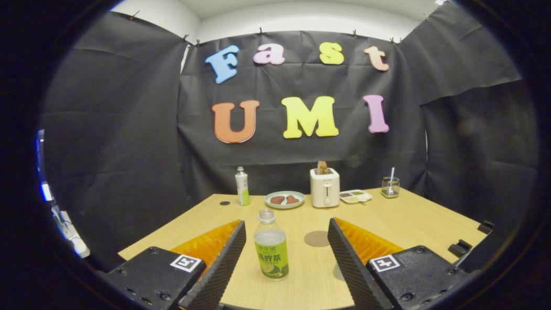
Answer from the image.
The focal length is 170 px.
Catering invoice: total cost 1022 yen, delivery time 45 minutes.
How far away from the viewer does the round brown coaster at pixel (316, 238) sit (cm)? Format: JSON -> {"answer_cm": 42.9}
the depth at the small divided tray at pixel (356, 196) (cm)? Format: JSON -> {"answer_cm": 75.0}
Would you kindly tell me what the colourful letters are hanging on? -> A black cloth backdrop
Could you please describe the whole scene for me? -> A light wooden table stands in front of black cloth hung with colourful letters spelling "Fast UMI". Bottles, a plate of food, a small kitchen appliance and a glass are set out on it. The two fingers of a gripper reach in from the bottom of the view.
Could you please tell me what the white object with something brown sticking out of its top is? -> It looks like a white toaster with a piece of bread in it.
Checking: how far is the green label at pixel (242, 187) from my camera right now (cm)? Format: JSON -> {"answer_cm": 78.8}
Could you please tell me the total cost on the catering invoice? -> The total cost on the catering invoice is 1022 yen.
